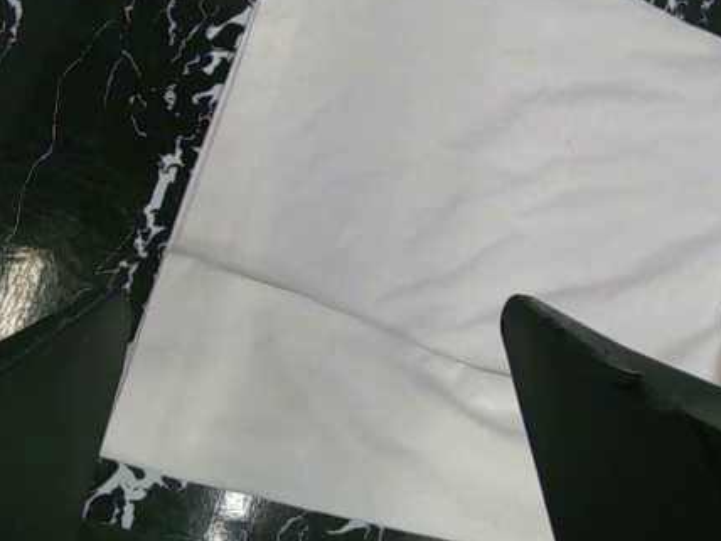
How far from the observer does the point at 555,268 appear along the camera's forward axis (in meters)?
0.410

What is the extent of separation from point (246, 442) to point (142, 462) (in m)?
0.053

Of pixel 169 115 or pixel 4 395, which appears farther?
pixel 169 115

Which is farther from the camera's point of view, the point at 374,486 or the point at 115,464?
the point at 374,486

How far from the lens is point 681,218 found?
44.2 centimetres

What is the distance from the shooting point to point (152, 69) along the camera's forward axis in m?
0.337

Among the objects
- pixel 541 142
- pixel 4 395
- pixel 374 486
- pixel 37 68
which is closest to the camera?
pixel 4 395

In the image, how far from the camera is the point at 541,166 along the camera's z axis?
409 millimetres

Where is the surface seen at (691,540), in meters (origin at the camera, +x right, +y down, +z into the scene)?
(0.038, 0.031, 0.080)

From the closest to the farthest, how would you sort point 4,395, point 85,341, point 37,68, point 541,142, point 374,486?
point 4,395
point 85,341
point 37,68
point 374,486
point 541,142

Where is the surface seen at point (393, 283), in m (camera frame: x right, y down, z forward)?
(0.018, 0.007, 0.377)

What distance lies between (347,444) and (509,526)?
0.366ft

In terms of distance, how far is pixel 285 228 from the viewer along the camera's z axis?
35.8 centimetres

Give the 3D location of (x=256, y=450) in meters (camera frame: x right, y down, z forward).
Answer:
(-0.055, 0.094, 0.348)

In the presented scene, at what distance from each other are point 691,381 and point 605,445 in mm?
16

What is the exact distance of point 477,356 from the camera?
39.3 cm

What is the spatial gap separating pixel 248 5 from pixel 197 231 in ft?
0.427

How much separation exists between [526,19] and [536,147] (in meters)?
0.082

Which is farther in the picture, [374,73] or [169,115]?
[374,73]

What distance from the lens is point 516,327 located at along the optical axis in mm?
147

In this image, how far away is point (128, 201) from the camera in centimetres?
33.2

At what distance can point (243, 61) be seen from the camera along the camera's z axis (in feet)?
1.154

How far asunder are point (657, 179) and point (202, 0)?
30.8 centimetres
